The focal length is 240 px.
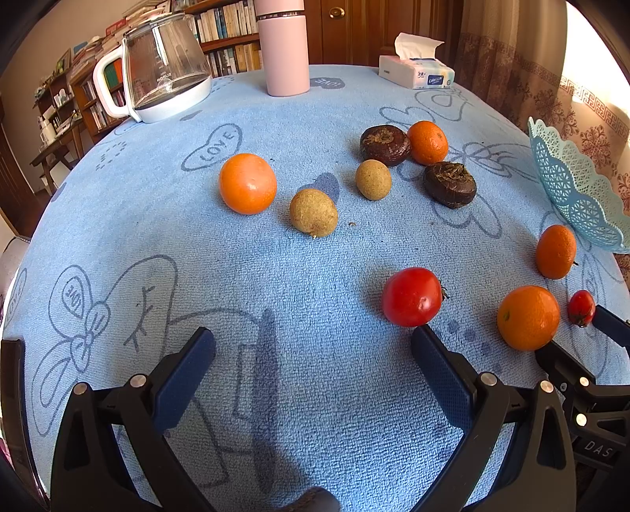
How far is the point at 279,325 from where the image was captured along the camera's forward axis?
11.1cm

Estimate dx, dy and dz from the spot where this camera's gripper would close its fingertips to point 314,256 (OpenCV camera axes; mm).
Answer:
(1, -36, 2)

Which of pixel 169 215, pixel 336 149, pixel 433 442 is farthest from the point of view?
pixel 336 149

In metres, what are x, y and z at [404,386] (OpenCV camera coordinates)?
(0.040, 0.056, 0.091)

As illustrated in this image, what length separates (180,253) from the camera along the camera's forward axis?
13.6 centimetres

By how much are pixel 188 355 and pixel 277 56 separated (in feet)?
1.113

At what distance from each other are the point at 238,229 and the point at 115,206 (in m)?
0.142

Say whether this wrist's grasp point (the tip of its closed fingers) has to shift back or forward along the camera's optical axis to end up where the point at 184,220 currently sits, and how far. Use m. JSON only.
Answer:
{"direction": "forward", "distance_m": 0.022}

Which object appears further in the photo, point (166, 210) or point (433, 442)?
point (166, 210)

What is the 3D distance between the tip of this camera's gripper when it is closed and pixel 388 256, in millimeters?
57

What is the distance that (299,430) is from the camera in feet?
0.268

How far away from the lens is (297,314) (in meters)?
0.114

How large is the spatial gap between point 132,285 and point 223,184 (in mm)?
88

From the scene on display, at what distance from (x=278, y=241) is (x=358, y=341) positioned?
7.2 cm

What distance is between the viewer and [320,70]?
35.7 cm

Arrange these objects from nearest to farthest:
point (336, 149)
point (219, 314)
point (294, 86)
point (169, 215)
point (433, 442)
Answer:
point (433, 442) < point (219, 314) < point (169, 215) < point (336, 149) < point (294, 86)

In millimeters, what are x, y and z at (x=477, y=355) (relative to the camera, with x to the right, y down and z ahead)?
(84, 49, 96)

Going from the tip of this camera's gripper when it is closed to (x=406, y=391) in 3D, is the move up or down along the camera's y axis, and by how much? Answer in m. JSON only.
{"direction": "down", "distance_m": 0.023}

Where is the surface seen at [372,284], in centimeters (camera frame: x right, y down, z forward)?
(3.1, 1.2, 12.2)

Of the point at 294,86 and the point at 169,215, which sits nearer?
the point at 169,215

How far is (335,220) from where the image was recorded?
0.131 meters

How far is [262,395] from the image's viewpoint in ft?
0.300

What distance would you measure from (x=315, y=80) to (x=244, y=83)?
0.126 metres

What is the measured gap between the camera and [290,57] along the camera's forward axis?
0.769 ft

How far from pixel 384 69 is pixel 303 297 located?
1.461ft

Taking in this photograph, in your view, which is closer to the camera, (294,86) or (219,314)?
(219,314)

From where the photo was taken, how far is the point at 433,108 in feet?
0.842
